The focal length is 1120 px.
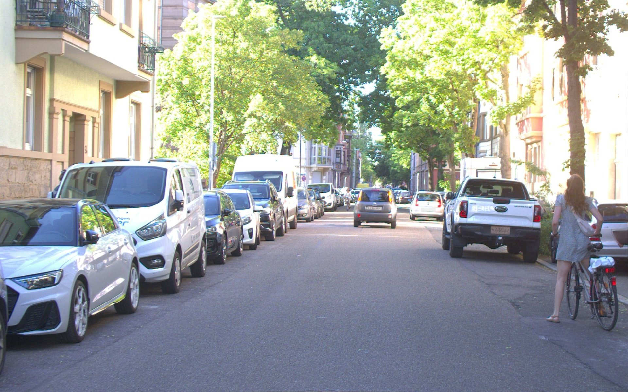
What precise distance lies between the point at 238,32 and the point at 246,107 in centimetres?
359

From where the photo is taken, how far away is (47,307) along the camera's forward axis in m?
10.5

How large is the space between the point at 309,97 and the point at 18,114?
33.7 metres

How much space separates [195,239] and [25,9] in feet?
26.7

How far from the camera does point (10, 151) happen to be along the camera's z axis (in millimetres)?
21745

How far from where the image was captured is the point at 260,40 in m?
54.3

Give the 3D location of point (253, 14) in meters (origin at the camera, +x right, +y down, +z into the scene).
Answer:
(-2.97, -8.98, 57.14)

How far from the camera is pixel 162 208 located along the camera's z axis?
1612 cm

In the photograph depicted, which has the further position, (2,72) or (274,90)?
(274,90)

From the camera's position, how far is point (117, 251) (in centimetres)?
1240

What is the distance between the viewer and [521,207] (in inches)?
945

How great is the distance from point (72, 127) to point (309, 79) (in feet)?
94.9

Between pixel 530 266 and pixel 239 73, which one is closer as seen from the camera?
pixel 530 266

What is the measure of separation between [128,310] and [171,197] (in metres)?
3.14

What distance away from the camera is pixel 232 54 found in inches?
2106

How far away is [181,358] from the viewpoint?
1011 centimetres

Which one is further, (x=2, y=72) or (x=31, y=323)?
(x=2, y=72)

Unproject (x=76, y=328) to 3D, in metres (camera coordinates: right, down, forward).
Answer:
(-2.27, 1.31, 10.80)

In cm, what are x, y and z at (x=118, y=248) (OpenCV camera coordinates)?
(-217, 62, 1257)

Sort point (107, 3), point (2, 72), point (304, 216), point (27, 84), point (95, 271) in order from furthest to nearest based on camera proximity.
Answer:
point (304, 216)
point (107, 3)
point (27, 84)
point (2, 72)
point (95, 271)

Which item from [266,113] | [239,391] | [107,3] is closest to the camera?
[239,391]

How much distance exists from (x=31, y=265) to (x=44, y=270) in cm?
16

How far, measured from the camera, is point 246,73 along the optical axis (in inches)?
2112
